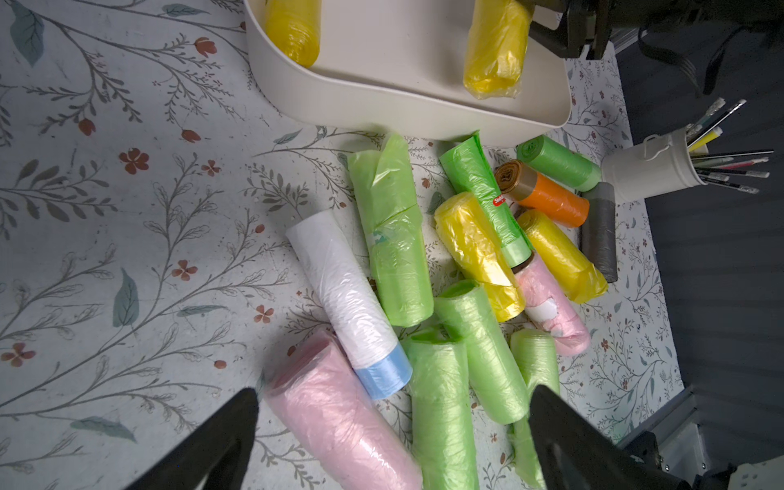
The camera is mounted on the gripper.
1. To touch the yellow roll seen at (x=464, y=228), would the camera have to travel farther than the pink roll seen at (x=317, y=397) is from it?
yes
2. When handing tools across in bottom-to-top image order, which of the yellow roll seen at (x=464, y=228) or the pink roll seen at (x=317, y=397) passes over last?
the yellow roll
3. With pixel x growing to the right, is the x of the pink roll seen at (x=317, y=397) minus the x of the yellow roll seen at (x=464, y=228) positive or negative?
negative
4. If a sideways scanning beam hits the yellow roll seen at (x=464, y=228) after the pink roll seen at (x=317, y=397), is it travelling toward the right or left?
right
